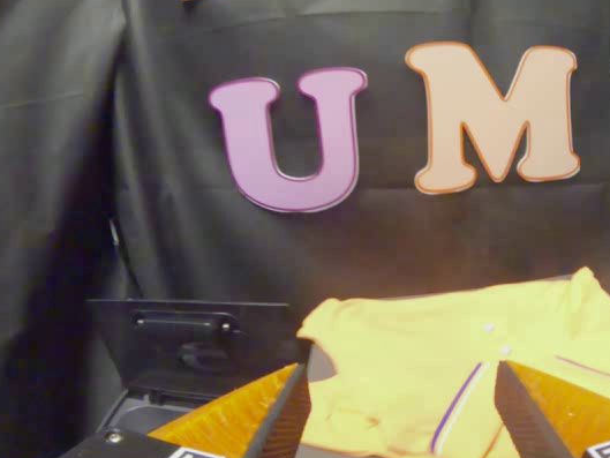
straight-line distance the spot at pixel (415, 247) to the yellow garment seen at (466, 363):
0.438 meters
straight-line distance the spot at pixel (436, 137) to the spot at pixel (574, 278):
0.366 meters
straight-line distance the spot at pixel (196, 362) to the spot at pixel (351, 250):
0.373 meters
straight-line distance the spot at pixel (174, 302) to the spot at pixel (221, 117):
0.396 meters
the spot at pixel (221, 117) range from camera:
0.687 meters
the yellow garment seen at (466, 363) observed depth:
0.269 meters
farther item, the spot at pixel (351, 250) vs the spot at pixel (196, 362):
the spot at pixel (351, 250)
